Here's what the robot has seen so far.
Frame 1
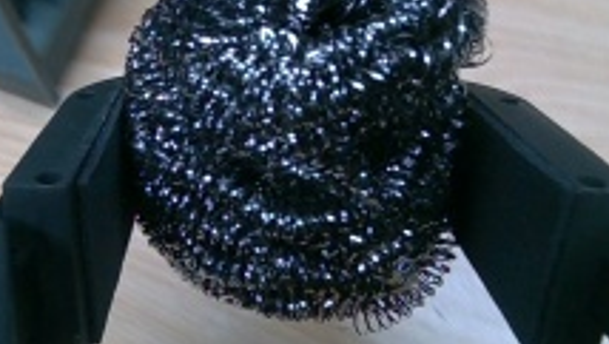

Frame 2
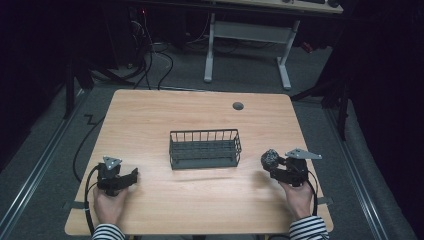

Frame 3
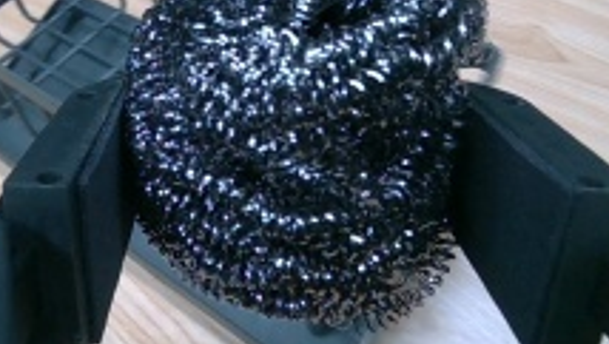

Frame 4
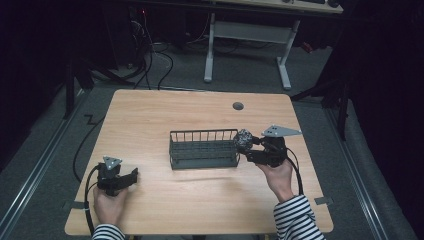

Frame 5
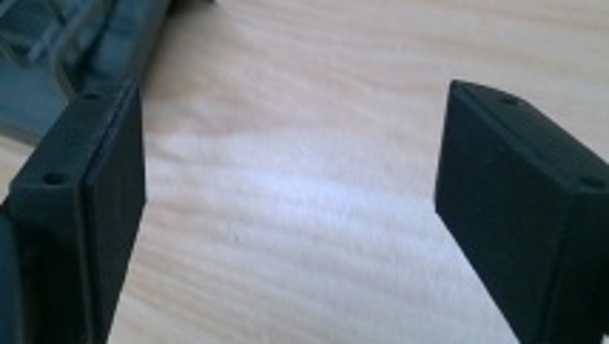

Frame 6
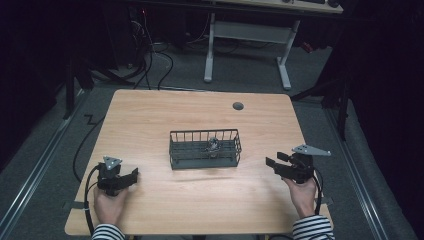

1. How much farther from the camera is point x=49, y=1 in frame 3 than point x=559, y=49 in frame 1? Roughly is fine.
0.17 meters
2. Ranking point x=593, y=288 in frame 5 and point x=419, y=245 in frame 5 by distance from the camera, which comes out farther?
point x=419, y=245 in frame 5
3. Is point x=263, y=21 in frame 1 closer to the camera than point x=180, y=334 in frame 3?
yes
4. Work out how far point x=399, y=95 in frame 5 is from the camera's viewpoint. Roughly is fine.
about 0.23 meters
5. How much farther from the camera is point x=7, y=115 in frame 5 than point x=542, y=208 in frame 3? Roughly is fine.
0.14 meters
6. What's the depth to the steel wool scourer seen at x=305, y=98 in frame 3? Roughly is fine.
about 0.07 meters
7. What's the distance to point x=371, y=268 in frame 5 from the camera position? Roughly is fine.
about 0.20 meters
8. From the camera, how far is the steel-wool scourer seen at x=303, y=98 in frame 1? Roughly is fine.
about 0.07 meters
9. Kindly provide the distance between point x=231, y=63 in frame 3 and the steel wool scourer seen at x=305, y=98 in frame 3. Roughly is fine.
about 0.01 meters
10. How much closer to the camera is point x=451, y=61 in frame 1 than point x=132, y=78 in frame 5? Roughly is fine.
0.14 meters
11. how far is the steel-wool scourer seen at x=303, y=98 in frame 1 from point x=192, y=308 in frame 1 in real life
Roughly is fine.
about 0.11 meters
